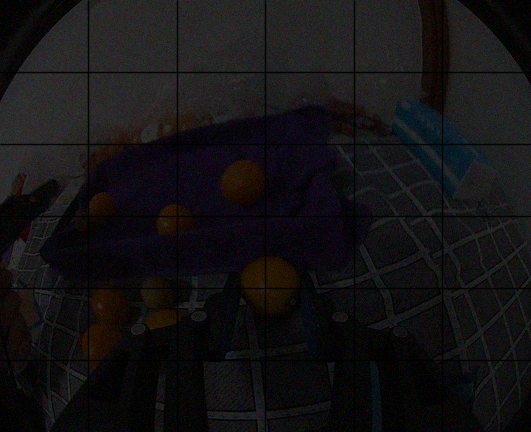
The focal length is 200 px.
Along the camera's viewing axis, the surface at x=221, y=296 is 9.3 centimetres out.
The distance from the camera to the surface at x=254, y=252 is 12.9 centimetres.
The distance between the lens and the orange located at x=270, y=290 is 9.9 centimetres.
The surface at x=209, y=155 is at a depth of 25.7 centimetres.
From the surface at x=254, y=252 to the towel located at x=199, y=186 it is 11.9 centimetres.
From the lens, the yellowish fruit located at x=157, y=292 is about 11.7 centimetres away.
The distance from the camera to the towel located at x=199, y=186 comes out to 20.9 centimetres.
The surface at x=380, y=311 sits 10.5 centimetres from the camera.
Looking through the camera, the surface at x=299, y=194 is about 16.7 centimetres away.
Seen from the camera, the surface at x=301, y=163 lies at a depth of 17.1 centimetres.
